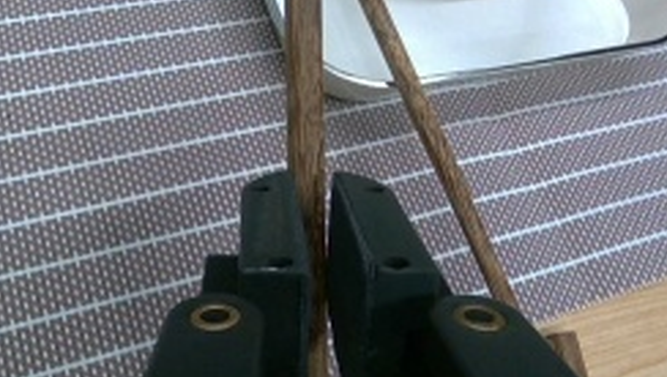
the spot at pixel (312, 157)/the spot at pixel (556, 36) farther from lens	The spot at pixel (556, 36).
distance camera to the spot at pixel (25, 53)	16.1cm.
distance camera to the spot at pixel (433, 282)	8.0cm.
